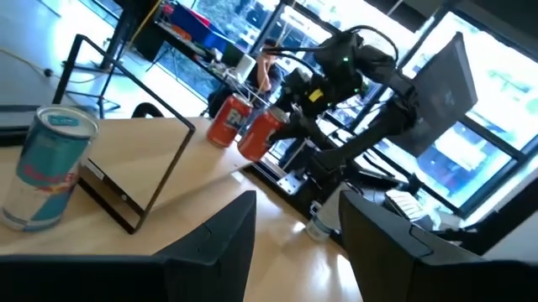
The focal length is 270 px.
remaining fingertip advance to the blue-and-silver can in centimetres? Tell me briefly.
Still 14.1 cm.
Is it a move to the right to line the TCP up with the blue-and-silver can?
no
